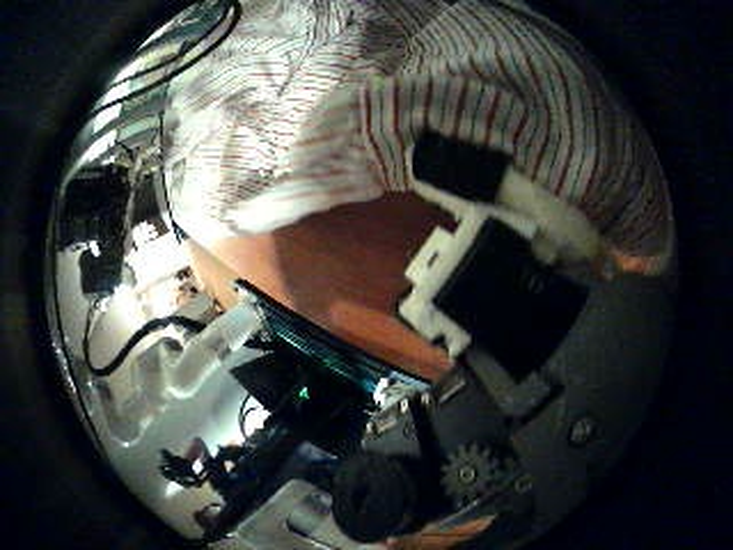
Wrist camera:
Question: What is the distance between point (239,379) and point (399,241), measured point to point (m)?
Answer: 0.527

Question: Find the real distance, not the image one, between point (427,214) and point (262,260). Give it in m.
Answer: 0.180

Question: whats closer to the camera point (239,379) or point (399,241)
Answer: point (399,241)

